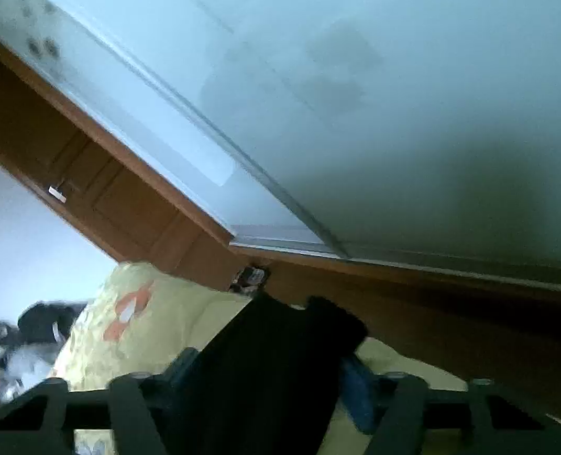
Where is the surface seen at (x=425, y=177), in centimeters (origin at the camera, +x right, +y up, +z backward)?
(20.1, 7.3, -52.1)

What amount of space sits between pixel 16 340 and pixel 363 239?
2.072 m

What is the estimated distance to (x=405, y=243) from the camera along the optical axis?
0.732 metres

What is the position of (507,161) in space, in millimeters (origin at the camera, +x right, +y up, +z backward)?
(259, 81, -393)

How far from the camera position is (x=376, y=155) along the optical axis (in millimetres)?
548

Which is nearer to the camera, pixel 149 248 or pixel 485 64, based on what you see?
pixel 485 64

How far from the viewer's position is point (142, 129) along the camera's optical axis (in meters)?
1.075

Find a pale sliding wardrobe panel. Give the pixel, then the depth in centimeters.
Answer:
[377, 72], 40.4 centimeters

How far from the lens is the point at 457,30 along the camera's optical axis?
291 mm

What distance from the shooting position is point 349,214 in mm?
776

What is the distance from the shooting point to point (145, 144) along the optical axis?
3.943 ft

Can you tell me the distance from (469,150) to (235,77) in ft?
1.169

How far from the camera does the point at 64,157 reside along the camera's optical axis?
214.6cm

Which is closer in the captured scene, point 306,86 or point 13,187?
point 306,86

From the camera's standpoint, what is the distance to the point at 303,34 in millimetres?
416

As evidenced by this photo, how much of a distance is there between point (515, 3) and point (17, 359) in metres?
2.428

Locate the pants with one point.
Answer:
(273, 375)

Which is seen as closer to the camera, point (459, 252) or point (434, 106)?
point (434, 106)

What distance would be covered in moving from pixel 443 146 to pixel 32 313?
8.017ft
